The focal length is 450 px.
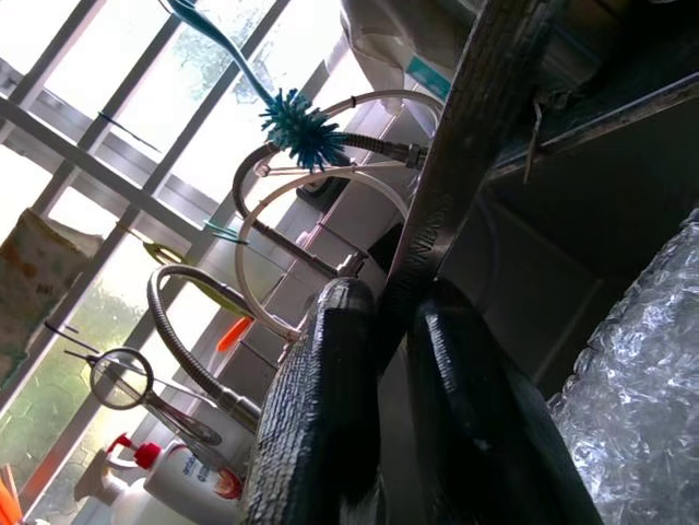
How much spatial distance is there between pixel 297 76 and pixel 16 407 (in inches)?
24.34

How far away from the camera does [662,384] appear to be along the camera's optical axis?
0.401 ft

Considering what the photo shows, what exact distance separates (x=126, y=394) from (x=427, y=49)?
1.903ft

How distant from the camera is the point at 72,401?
60.8 centimetres

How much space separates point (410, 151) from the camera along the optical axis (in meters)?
0.43

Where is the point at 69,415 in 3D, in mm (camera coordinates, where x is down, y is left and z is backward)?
(214, 407, -609)

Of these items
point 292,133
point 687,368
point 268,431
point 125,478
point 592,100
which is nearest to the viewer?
point 268,431

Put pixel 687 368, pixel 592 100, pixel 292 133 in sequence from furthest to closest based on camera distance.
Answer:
pixel 292 133, pixel 592 100, pixel 687 368

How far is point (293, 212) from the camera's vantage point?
63.2 cm

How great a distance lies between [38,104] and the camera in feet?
2.02

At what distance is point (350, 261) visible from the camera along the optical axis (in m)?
0.56

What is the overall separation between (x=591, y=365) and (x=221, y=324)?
0.57 metres

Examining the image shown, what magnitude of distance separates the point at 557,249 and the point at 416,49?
12.25 inches

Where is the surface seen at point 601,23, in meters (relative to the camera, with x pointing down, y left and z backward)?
(-0.195, -0.199, -0.347)

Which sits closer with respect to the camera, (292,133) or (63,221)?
(292,133)

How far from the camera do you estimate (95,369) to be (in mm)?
580

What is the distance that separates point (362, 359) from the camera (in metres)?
0.07

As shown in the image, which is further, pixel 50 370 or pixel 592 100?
pixel 50 370

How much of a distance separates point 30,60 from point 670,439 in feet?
2.69

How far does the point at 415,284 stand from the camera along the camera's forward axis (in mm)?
87

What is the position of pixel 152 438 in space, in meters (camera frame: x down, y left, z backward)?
(0.231, 0.270, -0.569)

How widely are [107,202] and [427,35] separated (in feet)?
1.57

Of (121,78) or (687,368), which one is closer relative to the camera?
(687,368)
